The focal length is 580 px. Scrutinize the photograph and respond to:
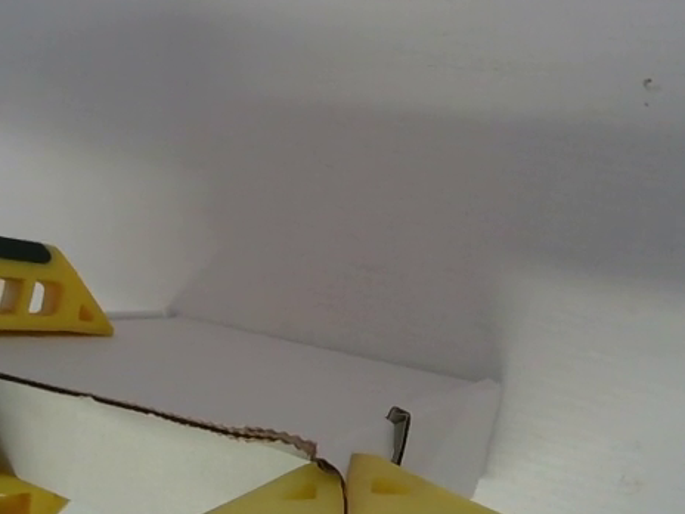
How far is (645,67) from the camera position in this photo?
0.20m

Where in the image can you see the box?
(223,389)

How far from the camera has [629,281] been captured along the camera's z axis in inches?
7.71

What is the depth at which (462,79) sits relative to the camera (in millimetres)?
224

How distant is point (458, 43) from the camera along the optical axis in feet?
0.74

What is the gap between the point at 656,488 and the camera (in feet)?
0.61

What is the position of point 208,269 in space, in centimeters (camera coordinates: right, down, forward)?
(-6.1, 0.6, 26.1)

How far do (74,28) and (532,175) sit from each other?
254 mm

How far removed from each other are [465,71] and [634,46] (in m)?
0.06

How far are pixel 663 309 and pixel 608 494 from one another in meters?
0.06

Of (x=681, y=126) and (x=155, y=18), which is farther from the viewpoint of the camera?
(x=155, y=18)

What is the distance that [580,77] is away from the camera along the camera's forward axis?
0.21 meters

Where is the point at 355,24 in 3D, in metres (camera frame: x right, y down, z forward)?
(0.005, -0.098, 0.244)

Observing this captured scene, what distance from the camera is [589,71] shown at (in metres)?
0.21

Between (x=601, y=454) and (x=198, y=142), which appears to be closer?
(x=601, y=454)

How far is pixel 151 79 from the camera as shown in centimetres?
28.5

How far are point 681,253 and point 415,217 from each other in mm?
91

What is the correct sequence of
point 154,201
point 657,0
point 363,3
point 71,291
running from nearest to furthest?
point 71,291 < point 657,0 < point 363,3 < point 154,201
